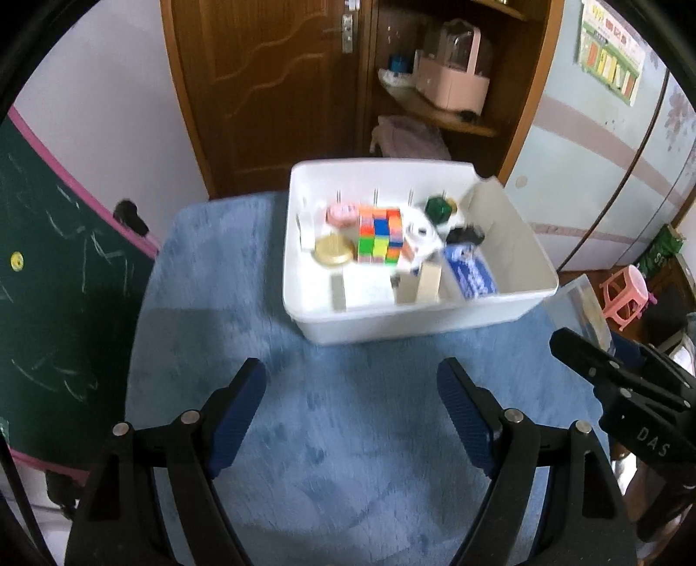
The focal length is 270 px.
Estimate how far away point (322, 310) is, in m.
0.31
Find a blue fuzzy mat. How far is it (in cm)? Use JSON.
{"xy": [348, 436], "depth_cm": 23.7}
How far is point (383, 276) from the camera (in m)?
0.30
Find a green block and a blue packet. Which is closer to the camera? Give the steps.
Green block: pixel (438, 209), depth ~ 36.6 cm
Blue packet: pixel (472, 272), depth ~ 30.5 cm
Compare the depths: 30.5 < 36.6
Answer: blue packet
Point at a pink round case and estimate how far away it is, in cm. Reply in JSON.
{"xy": [342, 214], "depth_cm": 37.3}
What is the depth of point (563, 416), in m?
0.23
